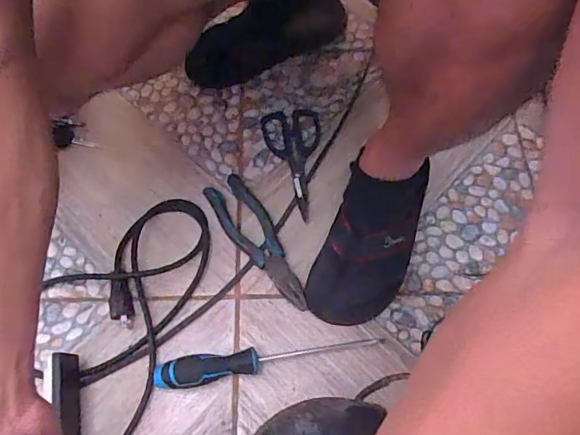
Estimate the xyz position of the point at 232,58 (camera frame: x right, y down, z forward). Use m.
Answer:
(-0.091, -0.252, 0.767)

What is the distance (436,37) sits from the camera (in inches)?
11.40

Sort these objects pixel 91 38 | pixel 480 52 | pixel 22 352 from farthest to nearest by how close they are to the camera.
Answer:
pixel 91 38, pixel 22 352, pixel 480 52

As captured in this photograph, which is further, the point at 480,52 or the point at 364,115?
the point at 364,115

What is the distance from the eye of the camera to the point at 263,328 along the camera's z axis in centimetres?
57.6

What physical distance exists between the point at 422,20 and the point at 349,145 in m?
0.400

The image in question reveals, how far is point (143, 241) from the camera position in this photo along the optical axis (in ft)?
2.034

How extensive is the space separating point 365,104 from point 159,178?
32.0 cm

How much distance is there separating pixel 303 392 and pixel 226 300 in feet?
0.462

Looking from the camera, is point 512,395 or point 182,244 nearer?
point 512,395

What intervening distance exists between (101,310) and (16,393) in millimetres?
232

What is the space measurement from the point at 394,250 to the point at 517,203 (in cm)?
20.6

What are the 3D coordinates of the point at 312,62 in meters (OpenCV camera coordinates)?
(0.035, -0.247, 0.770)

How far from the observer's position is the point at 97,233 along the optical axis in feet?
2.049

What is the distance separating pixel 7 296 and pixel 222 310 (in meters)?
0.279

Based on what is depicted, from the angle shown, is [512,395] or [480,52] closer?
[512,395]

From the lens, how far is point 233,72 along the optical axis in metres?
0.771

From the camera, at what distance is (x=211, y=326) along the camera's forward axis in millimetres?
574

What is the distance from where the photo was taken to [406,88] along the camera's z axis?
37.0cm

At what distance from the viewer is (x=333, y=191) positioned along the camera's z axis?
2.160ft

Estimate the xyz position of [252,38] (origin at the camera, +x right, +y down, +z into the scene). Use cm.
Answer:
(-5.9, -28.4, 76.6)

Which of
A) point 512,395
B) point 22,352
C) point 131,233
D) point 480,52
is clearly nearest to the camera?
point 512,395

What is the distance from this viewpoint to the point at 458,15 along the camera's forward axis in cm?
26.1
